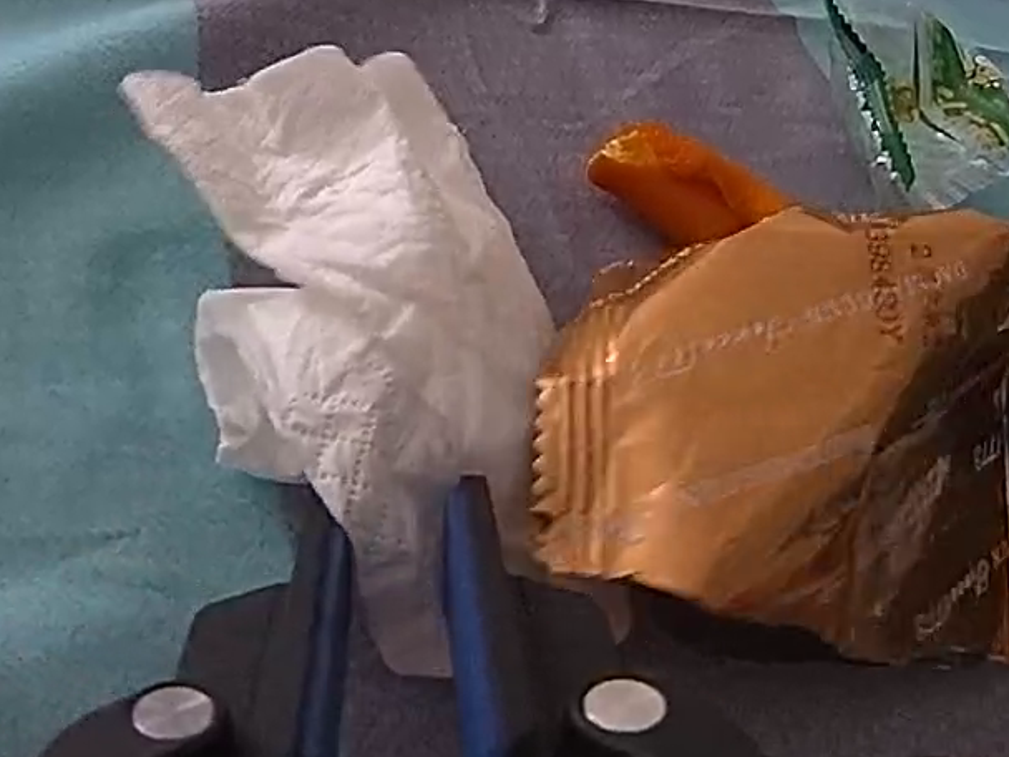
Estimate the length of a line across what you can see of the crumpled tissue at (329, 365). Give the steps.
Actual size ≈ 4.9 cm
Edges: (207, 397), (547, 308)
Size in pixels = sqrt((547 - 207)^2 + (397 - 308)^2) = 351 px
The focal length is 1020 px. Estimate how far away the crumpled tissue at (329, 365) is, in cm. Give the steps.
Depth = focal length * actual size / size in pixels = 1020 * 4.9 / 351 = 14.2 cm
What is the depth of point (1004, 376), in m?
0.129
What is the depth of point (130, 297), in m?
0.146
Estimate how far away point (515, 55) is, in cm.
20.9
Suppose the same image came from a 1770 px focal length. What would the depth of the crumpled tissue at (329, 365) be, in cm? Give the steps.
Depth = focal length * actual size / size in pixels = 1770 * 4.9 / 351 = 24.7 cm
